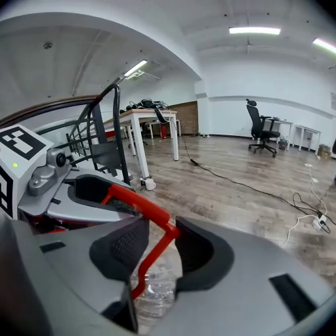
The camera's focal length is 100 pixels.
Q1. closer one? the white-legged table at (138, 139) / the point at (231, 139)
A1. the white-legged table at (138, 139)

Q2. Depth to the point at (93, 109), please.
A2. 29.9 inches

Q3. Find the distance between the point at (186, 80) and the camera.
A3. 131.7 inches

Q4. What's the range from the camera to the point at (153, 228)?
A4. 23.4 inches

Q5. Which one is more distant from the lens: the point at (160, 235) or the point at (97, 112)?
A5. the point at (97, 112)

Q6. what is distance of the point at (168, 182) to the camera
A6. 43.3 inches

